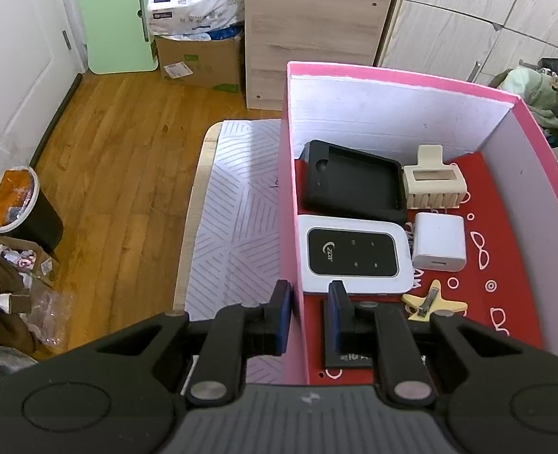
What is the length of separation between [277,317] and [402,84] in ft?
0.68

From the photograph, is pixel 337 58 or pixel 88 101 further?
pixel 88 101

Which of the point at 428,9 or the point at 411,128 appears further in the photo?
the point at 428,9

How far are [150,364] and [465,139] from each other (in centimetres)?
31.0

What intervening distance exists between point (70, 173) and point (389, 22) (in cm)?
120.9

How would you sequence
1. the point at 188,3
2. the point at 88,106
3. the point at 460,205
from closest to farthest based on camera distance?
1. the point at 460,205
2. the point at 188,3
3. the point at 88,106

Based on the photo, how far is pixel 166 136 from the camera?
1203 millimetres

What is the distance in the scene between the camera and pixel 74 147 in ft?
3.85

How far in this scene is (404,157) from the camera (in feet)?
0.99

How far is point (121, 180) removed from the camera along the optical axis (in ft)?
3.65

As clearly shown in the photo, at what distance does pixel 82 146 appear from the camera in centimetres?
117.5

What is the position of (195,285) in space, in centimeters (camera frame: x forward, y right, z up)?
(24.9, -6.1, -4.3)

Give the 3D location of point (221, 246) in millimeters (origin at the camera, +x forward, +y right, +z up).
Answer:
(264, -44, -15)

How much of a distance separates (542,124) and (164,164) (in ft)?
4.27

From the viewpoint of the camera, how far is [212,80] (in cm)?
128.2

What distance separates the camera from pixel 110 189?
3.592 ft

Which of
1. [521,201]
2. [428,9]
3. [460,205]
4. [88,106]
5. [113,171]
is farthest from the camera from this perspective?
[88,106]

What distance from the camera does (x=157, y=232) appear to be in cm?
102.8

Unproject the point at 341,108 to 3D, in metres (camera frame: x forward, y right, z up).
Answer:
(0.254, 0.047, 0.091)

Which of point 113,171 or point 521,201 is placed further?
point 113,171

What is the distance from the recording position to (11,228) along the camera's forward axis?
2.510ft

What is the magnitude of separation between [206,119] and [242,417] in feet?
4.25
